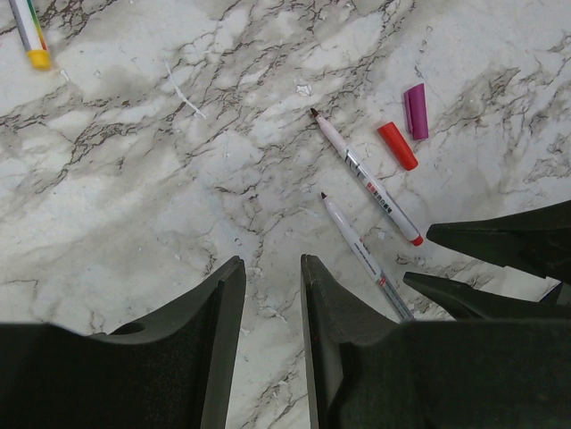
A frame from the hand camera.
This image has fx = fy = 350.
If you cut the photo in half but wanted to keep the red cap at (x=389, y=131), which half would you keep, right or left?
Right

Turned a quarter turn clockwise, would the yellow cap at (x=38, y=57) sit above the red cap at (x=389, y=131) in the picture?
Yes

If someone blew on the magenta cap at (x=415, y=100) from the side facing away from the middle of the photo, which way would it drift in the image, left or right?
Left

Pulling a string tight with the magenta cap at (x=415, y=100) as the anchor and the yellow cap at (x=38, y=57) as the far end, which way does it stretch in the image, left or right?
Left

